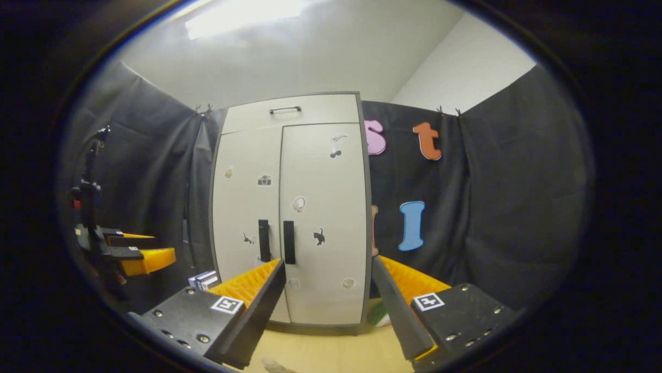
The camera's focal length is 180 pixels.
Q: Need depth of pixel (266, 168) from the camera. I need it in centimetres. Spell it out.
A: fifty-one centimetres
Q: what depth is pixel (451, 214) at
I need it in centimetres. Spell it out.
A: eighty-three centimetres
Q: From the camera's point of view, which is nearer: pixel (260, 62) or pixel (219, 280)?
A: pixel (219, 280)
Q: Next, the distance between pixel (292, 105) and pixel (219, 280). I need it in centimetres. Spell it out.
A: seventy-six centimetres
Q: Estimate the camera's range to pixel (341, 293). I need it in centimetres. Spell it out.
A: forty-three centimetres
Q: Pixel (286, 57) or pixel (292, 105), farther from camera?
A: pixel (286, 57)
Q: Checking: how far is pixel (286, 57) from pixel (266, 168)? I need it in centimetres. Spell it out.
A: one hundred ninety-nine centimetres
